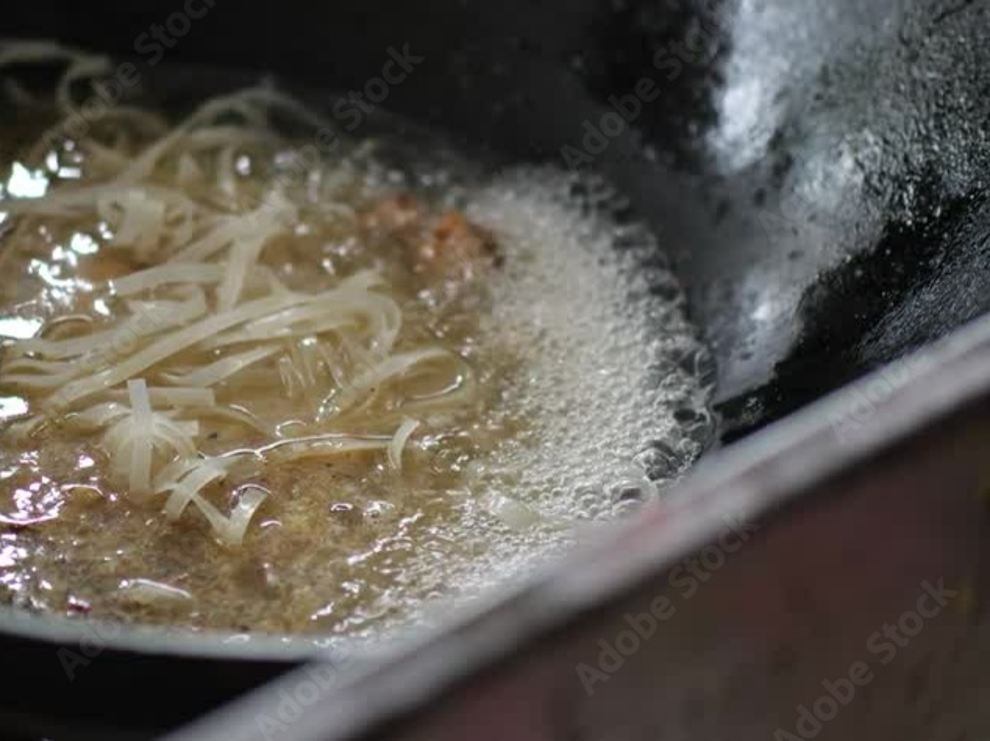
Looking through the camera, the brown food bit located at <434, 234> is about 542 millimetres away.
